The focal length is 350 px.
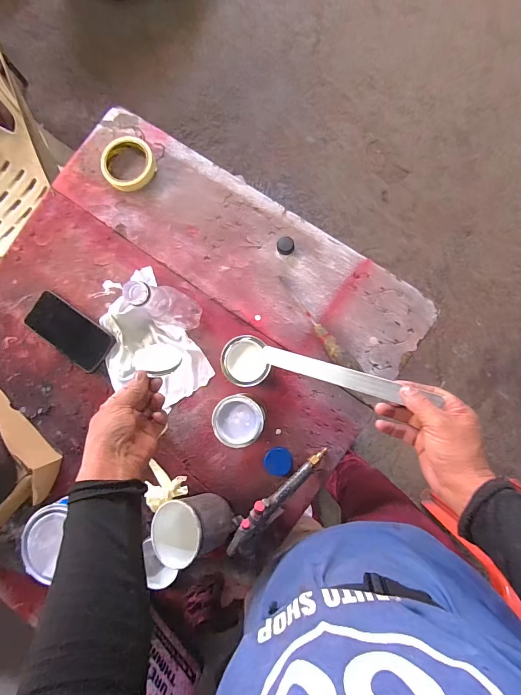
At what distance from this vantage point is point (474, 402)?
1.154 metres

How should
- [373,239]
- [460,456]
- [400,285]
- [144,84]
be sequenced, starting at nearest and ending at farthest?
1. [460,456]
2. [400,285]
3. [373,239]
4. [144,84]

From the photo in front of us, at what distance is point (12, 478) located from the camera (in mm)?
523

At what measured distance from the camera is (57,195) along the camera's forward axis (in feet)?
2.139

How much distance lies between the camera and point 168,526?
0.476 meters

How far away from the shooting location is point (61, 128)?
1.598 m

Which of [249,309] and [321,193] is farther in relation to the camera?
[321,193]

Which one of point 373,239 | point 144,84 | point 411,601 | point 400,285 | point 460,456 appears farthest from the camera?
point 144,84

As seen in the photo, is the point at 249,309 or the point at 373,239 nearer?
the point at 249,309

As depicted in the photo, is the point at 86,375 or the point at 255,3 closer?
the point at 86,375

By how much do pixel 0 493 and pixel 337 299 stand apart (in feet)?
1.993

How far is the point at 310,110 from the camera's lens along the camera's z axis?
4.408ft

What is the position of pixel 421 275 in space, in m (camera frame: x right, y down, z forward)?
(0.564, -0.253, 1.213)

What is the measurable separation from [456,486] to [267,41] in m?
1.744

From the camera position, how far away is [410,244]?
1226 mm

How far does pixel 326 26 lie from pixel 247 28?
31.9 cm

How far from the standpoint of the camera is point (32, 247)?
65.4 centimetres

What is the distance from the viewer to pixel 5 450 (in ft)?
1.692

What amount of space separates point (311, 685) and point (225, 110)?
1.645 m

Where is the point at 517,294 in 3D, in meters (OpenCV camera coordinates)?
(0.873, -0.178, 1.173)

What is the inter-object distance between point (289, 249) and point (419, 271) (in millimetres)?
816

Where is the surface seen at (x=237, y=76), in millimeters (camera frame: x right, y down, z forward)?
(-91, -1091, 1389)

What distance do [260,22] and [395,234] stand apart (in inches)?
41.71
